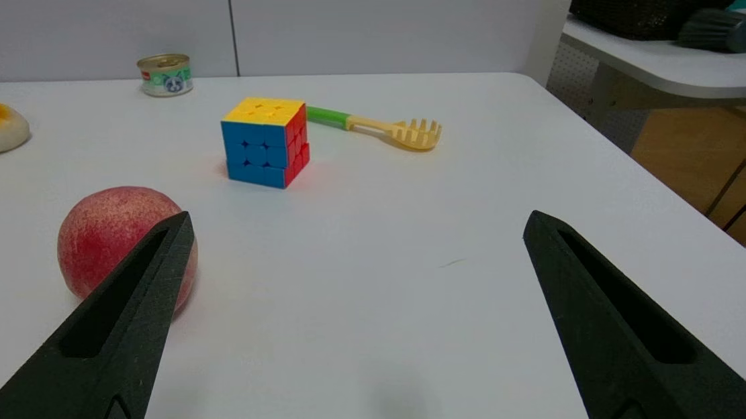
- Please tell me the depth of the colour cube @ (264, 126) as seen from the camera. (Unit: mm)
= 340
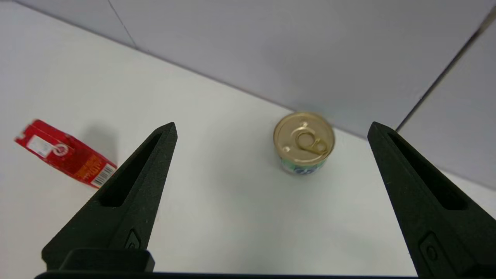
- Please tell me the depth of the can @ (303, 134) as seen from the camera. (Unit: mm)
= 276
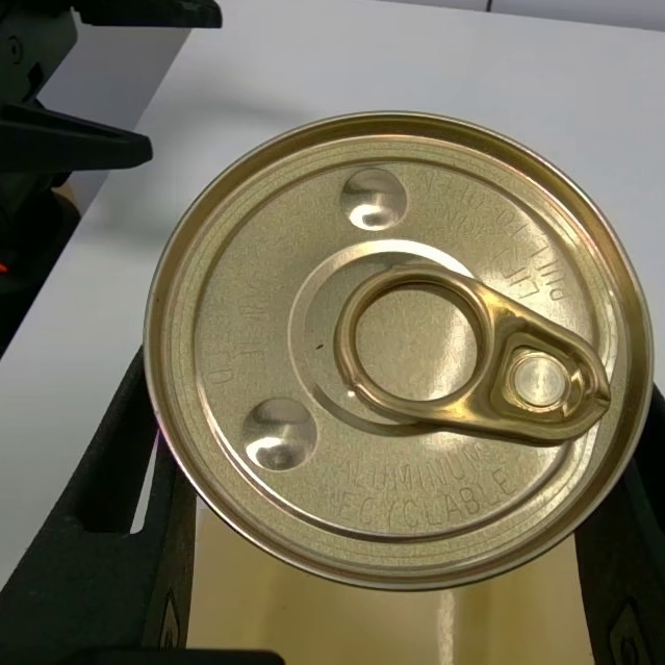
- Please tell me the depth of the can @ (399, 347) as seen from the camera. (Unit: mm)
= 93
